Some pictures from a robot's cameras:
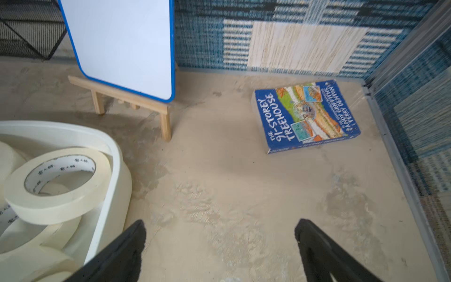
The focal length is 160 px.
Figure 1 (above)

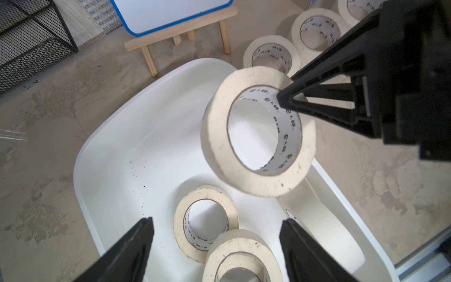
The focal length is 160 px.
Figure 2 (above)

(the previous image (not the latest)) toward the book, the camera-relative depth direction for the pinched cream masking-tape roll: farther
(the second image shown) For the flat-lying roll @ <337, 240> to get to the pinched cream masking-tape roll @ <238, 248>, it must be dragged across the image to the left.
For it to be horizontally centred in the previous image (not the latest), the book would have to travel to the left.
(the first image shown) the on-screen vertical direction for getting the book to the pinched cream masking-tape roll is down
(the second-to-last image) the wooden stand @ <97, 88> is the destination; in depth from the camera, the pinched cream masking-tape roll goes farther
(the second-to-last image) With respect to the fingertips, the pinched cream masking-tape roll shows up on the left side of the frame.
